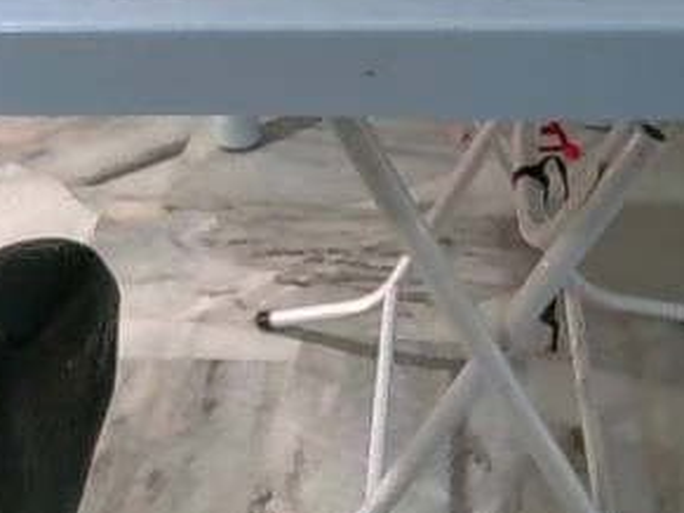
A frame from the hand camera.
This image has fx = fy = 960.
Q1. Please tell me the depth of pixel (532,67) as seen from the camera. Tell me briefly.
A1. Around 36.1 cm.

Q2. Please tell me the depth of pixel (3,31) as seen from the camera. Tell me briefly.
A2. Around 38.4 cm.

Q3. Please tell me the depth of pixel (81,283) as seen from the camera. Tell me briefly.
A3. Around 9.3 cm.

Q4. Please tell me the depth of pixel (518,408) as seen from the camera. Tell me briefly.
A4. Around 75.9 cm.

